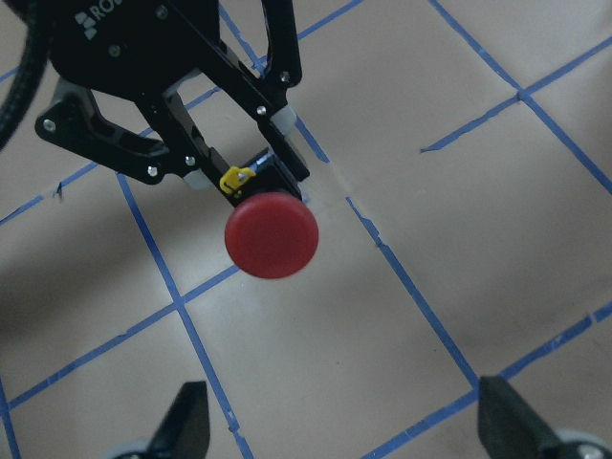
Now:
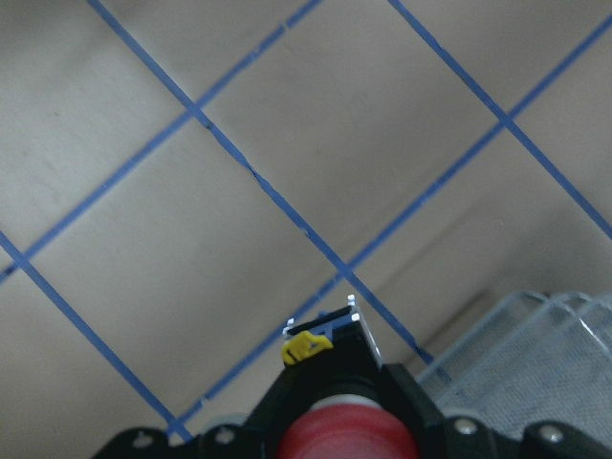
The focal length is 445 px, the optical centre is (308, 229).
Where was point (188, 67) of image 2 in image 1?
[481, 344]
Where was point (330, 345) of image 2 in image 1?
moved
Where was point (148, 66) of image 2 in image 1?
[438, 334]
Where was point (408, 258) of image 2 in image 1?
out of view
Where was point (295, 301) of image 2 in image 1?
out of view
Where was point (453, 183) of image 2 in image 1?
out of view
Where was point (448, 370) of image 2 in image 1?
out of view
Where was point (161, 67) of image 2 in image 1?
[451, 338]
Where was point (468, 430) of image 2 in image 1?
on the gripper
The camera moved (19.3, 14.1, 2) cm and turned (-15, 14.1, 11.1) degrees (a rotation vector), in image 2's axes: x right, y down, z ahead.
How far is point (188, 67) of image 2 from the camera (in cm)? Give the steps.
Match in image 1: (481, 344)
Lens distortion: small
Corrected for the turn = (481, 344) rotated by (15, -14.1, -11.1) degrees = (368, 200)
Parallax in x = 368 - 188 = 180 px
Pixels from centre = 368 - 308 = 60 px
Depth = (focal length × move right - pixels from centre × move ahead) / parallax = (445 × 19.3 - 60 × 2) / 180 = (8588.5 - 120) / 180 = 8468.5 / 180 = 47.0 cm
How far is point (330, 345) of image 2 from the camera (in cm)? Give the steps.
Match in image 1: it moved, so can't triangulate
Depth by eye ≈ 15.5 cm
